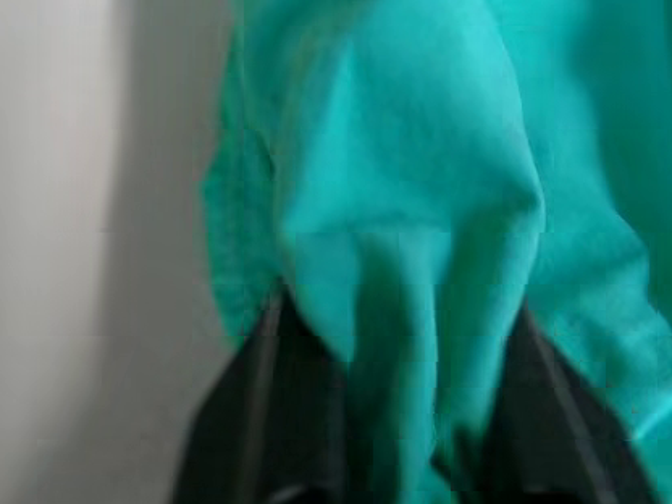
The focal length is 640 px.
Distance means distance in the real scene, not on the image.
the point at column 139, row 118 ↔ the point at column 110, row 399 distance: 1.8 inches
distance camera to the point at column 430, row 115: 2.9 inches
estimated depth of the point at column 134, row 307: 3.9 inches
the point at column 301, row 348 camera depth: 2.7 inches
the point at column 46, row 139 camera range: 3.9 inches
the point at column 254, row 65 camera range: 3.3 inches
